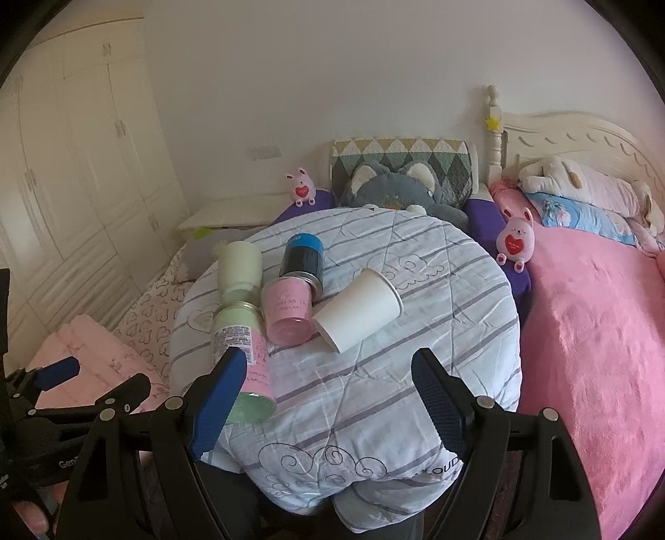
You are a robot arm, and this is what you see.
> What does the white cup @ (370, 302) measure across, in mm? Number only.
59
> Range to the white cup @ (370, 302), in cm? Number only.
27.5
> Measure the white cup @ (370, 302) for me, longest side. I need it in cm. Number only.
9.4
